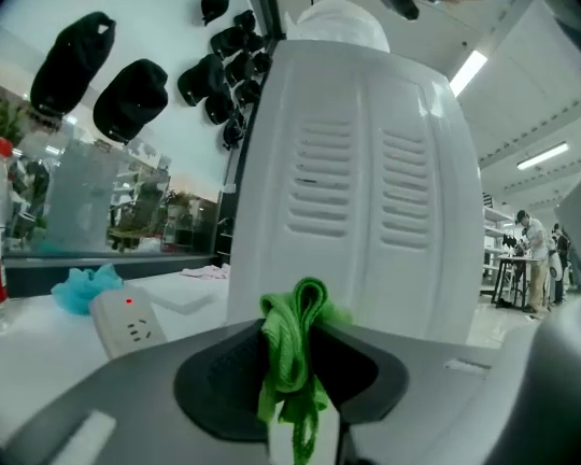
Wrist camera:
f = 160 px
- Give a pixel on any cloth, and its distance along the optical axis in centimeters.
= (293, 336), 8.4 centimeters
- What's the camera depth reading for point (315, 141) (centimeters)? Digits only.
= 14.2
